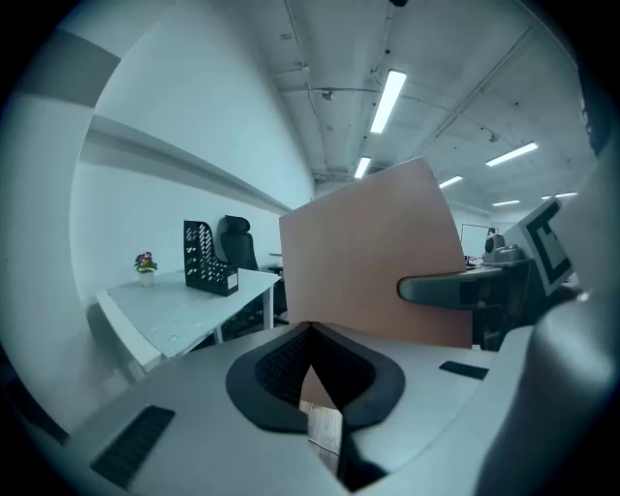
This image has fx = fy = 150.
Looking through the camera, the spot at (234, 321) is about 1428 mm away.
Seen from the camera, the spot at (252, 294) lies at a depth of 611 mm.
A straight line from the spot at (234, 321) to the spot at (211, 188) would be 1371 mm long.
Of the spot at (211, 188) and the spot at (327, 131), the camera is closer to the spot at (211, 188).
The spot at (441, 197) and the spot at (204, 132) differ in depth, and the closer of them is the spot at (441, 197).
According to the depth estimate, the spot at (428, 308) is 116 mm from the camera.
